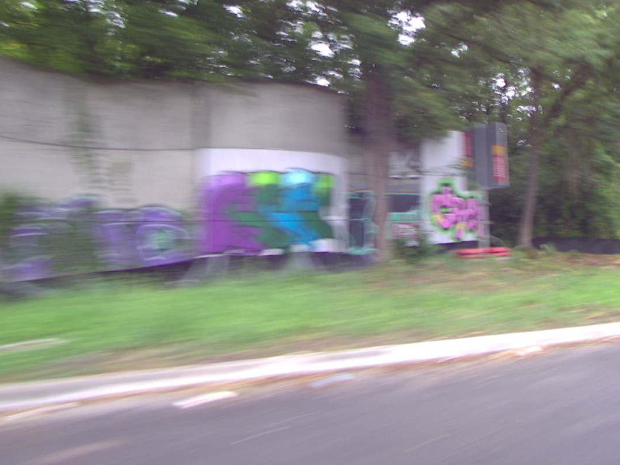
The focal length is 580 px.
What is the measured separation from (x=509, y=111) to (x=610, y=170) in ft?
30.0

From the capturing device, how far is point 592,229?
2130 cm

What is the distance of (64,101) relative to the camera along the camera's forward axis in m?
11.8

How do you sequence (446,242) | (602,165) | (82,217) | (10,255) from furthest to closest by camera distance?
(602,165)
(446,242)
(82,217)
(10,255)

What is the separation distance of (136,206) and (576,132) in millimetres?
14606

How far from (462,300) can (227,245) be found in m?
5.80

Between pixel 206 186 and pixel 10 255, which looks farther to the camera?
pixel 206 186

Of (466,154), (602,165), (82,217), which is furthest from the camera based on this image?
(602,165)

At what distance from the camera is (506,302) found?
836 centimetres

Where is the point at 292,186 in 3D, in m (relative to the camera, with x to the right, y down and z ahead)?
(-0.39, -0.99, 12.74)

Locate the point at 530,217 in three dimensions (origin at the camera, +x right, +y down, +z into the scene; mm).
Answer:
(7316, -482, 19117)

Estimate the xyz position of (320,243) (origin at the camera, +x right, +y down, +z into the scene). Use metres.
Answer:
(0.24, 0.24, 13.33)

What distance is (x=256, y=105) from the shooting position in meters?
12.3

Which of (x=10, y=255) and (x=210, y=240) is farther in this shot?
(x=210, y=240)

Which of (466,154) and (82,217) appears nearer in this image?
(82,217)

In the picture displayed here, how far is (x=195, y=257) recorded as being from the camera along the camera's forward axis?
459 inches

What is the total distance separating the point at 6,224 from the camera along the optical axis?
10712mm

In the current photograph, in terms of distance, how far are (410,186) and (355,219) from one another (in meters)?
2.25

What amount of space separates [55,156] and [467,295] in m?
8.41

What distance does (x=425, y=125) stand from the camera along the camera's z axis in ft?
63.4

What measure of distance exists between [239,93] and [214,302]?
19.7ft

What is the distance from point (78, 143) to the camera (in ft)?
39.3

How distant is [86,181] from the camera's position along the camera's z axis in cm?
1206
